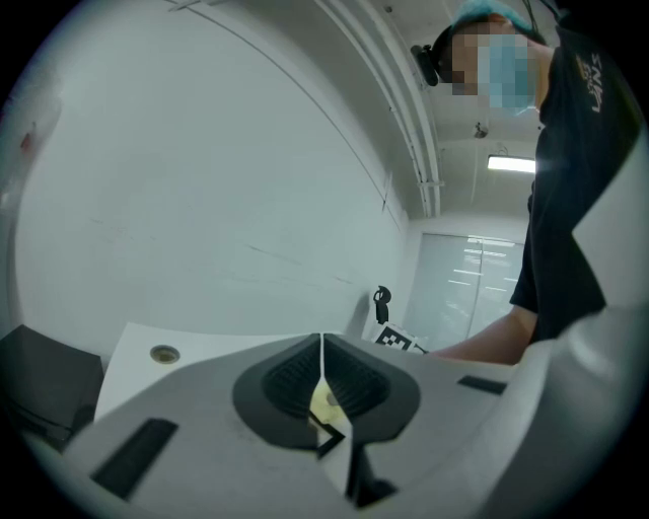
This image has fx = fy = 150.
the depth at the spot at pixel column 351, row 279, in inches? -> 53.8 in.
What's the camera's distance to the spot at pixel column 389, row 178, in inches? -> 72.0 in.
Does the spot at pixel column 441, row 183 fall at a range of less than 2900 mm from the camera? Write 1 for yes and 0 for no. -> 1
